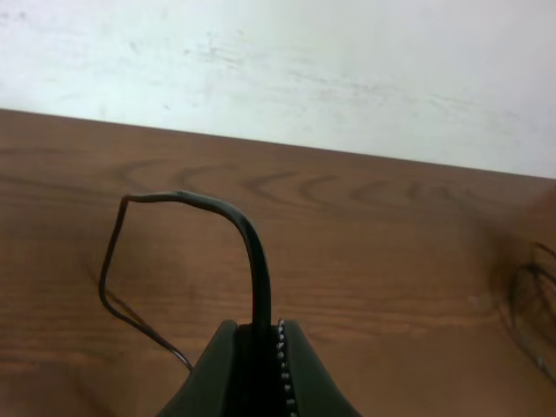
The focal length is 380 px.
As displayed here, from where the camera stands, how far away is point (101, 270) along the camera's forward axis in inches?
16.94

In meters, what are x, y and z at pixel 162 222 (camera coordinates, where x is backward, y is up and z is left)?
(-0.500, -0.020, 0.155)

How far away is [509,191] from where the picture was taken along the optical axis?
889mm

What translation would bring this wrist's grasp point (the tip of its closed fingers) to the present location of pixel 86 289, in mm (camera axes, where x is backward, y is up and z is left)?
(-317, -57, 210)

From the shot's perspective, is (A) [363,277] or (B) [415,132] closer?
(A) [363,277]

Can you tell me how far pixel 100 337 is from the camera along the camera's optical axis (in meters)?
0.389

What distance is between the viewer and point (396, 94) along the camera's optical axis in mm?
650

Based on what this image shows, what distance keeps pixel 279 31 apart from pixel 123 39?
8.10 inches

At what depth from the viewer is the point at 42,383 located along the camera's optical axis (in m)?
0.346

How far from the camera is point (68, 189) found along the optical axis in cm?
47.5

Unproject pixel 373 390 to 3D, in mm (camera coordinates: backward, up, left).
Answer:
(-473, -228, -119)

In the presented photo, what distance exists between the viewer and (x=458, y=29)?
0.573 m

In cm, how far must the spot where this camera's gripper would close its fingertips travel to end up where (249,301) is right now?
39.5

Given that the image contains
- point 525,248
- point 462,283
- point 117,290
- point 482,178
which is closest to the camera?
point 117,290

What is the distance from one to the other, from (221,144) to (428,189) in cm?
42.9

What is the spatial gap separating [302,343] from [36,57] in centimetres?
54.3

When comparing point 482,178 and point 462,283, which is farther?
point 482,178

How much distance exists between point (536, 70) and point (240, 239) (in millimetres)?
601

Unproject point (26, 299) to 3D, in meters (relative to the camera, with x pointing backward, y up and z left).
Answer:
(-0.382, -0.096, 0.267)

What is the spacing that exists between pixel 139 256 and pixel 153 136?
0.215 m

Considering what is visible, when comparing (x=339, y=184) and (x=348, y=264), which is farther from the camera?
(x=339, y=184)

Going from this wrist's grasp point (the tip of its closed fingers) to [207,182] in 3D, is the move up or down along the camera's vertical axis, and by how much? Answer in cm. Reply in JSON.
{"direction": "up", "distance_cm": 7.3}

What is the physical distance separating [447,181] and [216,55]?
56.2 centimetres

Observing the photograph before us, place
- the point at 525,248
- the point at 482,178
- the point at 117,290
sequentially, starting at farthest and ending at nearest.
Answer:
the point at 482,178
the point at 525,248
the point at 117,290

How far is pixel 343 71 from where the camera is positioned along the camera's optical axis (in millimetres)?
587

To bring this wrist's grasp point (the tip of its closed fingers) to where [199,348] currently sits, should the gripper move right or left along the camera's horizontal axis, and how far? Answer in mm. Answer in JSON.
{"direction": "left", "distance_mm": 83}

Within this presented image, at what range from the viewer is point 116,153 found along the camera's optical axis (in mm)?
537
